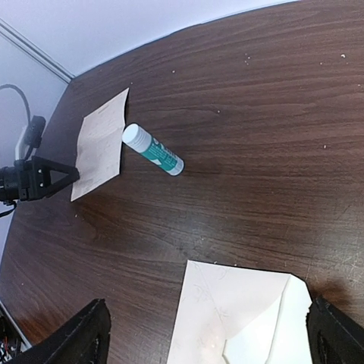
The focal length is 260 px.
estimated 3D distance, the surface at (x=259, y=140) to the envelope @ (x=235, y=322): 0.194 metres
nearer of the surface at (x=198, y=280) and the envelope @ (x=235, y=322): the envelope @ (x=235, y=322)
est. distance the surface at (x=146, y=194) to the surface at (x=345, y=188): 0.242 metres
camera-to-surface at (x=51, y=219) distance: 0.476 metres
the surface at (x=259, y=140) depth from viewpoint: 0.277 metres
closest to lens, the surface at (x=359, y=161) or the surface at (x=146, y=194): the surface at (x=359, y=161)
real distance the surface at (x=341, y=265) to the surface at (x=359, y=161): 0.100 metres
